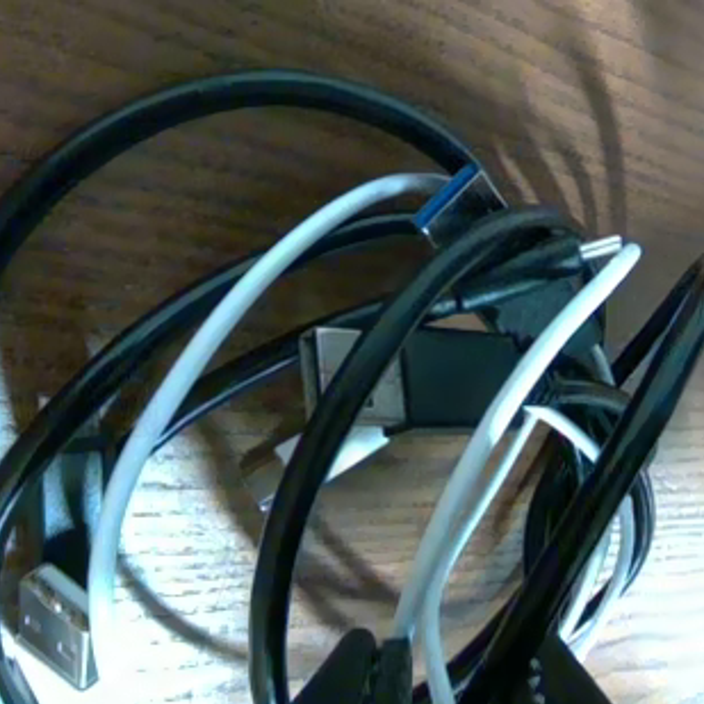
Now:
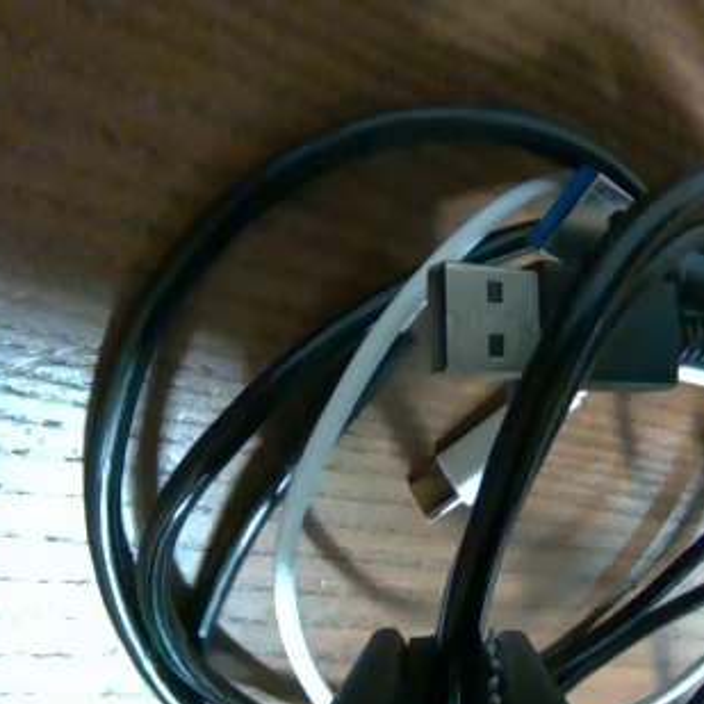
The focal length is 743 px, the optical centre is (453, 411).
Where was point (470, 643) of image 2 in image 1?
on the gripper
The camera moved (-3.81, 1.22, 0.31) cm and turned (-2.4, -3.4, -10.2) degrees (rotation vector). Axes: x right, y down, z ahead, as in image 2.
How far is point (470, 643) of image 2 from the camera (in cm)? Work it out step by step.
Same point in image 1: it moves with the camera, so can't triangulate
Depth ≈ 8.8 cm
